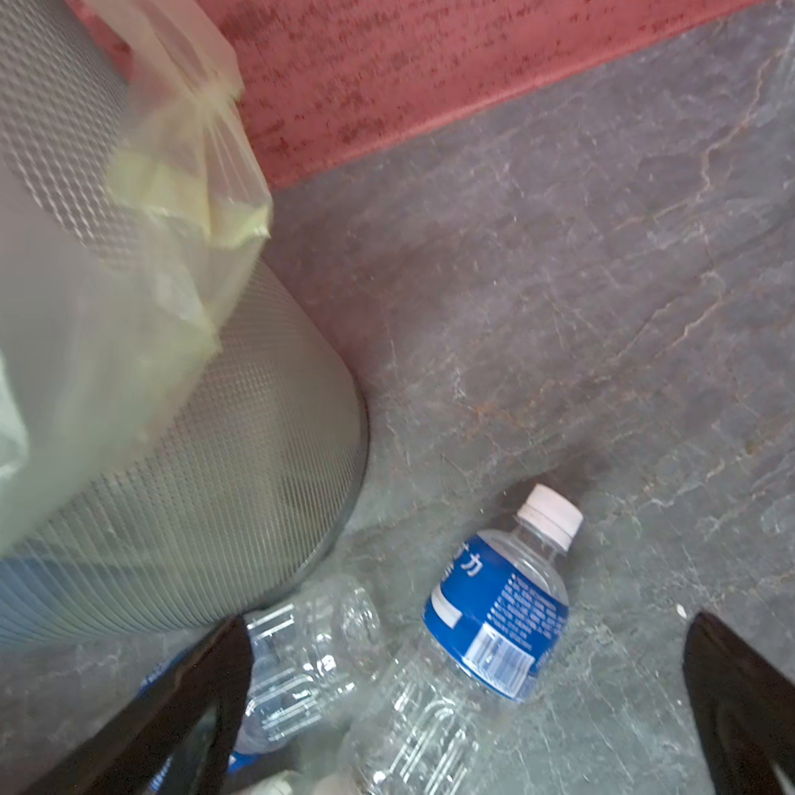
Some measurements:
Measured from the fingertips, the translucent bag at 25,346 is 102 mm away.
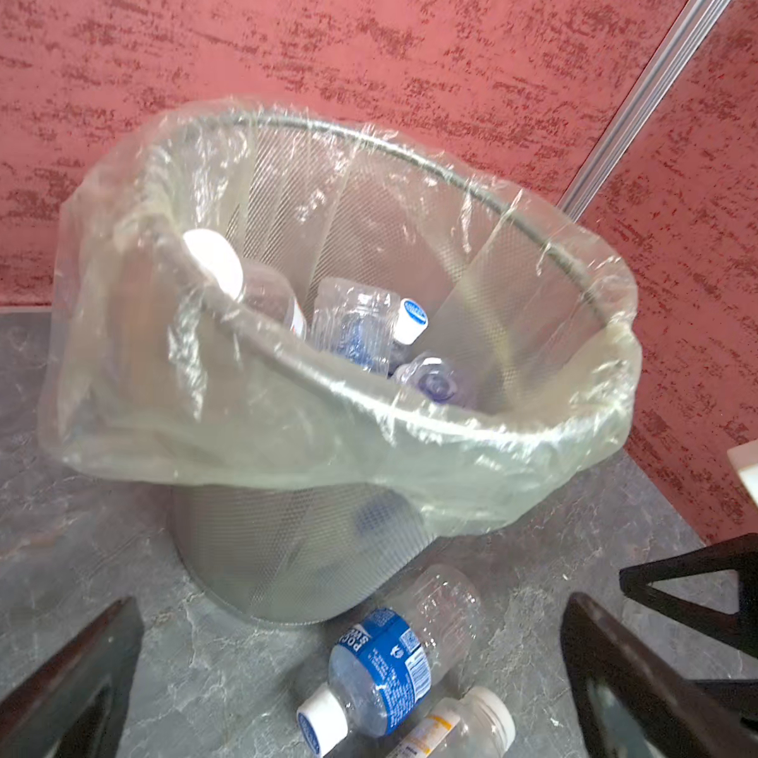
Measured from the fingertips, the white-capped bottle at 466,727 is 278 mm away.
